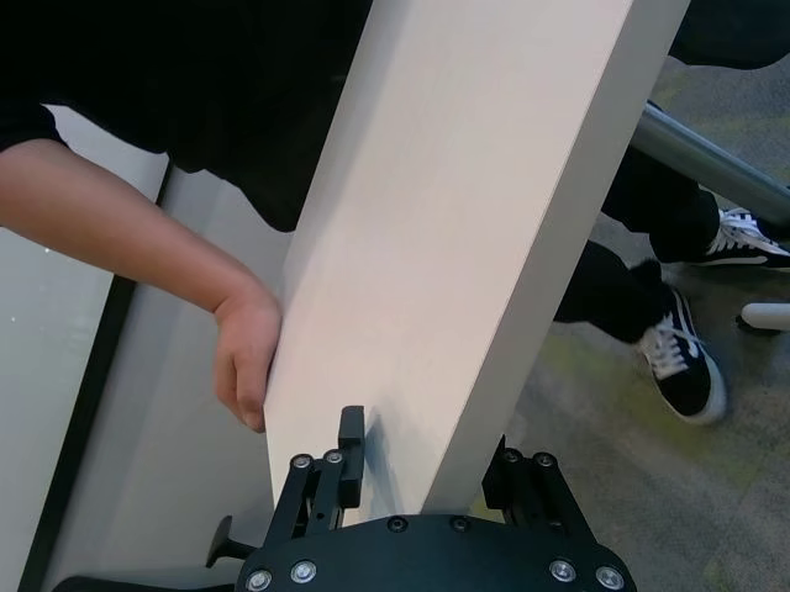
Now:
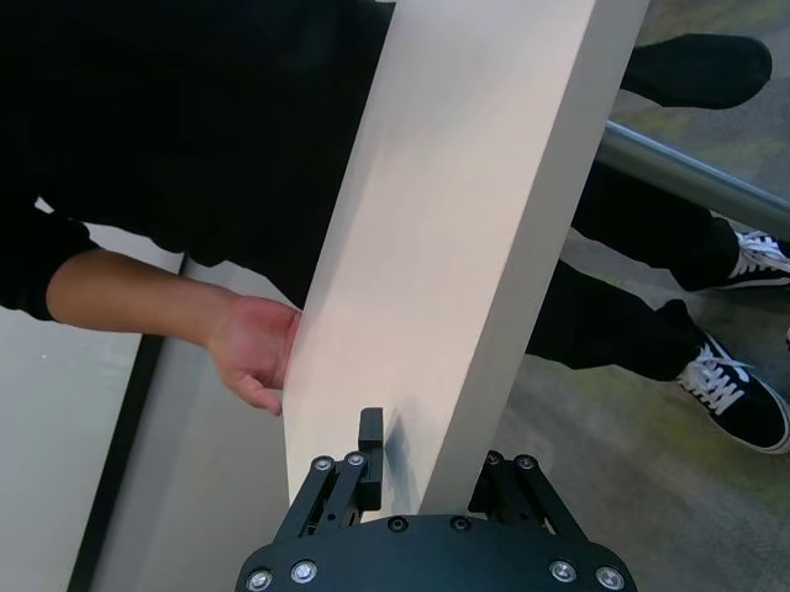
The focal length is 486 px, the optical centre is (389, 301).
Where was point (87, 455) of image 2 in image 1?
[50, 418]
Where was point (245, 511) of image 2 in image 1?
[214, 477]
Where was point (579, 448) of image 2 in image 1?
[550, 422]
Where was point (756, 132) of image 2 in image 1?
[744, 108]
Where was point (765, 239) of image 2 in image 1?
[745, 217]
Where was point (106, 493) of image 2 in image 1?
[71, 457]
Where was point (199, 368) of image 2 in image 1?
[168, 332]
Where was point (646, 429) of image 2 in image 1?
[616, 405]
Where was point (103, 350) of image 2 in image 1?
[66, 311]
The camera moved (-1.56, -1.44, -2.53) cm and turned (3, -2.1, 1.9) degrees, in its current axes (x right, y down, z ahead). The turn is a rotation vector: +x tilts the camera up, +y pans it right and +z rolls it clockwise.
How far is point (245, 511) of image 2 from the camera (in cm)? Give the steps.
Match in image 1: (214, 477)
Lens distortion: small
Corrected for the turn = (214, 477) rotated by (-3, 2.1, -1.9) degrees = (237, 509)
Parallax in x = 237 − 245 = -8 px, too small to triangulate
Estimated depth ≈ 148.6 cm
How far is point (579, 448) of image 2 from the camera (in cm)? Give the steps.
Match in image 1: (550, 422)
Lens distortion: small
Corrected for the turn = (550, 422) rotated by (-3, 2.1, -1.9) degrees = (577, 445)
Parallax in y = 445 − 448 = -3 px, too small to triangulate
Estimated depth ≈ 116.1 cm
